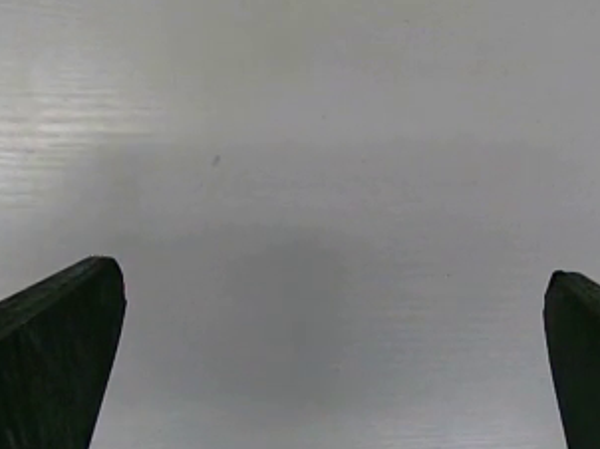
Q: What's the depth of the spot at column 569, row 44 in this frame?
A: approx. 37.0cm
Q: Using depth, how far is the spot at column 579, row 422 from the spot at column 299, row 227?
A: approx. 22.6cm
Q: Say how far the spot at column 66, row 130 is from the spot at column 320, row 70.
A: approx. 10.9cm
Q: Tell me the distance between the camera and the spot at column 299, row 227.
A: approx. 34.3cm
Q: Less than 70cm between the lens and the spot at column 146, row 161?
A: yes
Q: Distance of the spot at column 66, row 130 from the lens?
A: approx. 31.7cm
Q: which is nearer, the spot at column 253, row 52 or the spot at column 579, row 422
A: the spot at column 579, row 422
